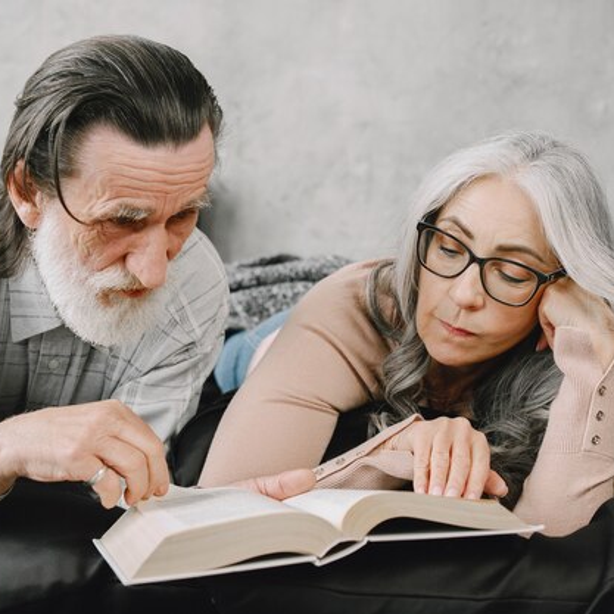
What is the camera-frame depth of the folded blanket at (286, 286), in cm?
252.1
